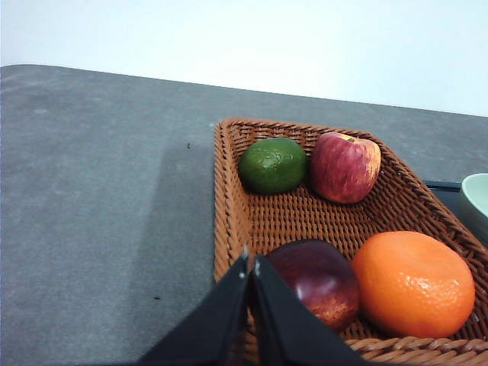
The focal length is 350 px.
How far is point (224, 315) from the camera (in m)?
0.09
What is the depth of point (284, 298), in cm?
9.3
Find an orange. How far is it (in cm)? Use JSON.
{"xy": [412, 284], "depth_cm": 21.0}
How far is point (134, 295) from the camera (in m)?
0.25
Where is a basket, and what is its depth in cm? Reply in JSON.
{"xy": [305, 217], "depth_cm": 34.6}
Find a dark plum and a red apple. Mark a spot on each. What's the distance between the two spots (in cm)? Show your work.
Dark plum: at (319, 281), depth ≈ 19.7 cm
Red apple: at (345, 167), depth ≈ 33.7 cm
Difference in the image plane ≈ 8.8 cm
Depth difference = 33.7 − 19.7 = 14.0 cm
Straight-line distance = √(difference in the image plane² + depth difference²) = √(8.8² + 14.0²) = 16.5 cm
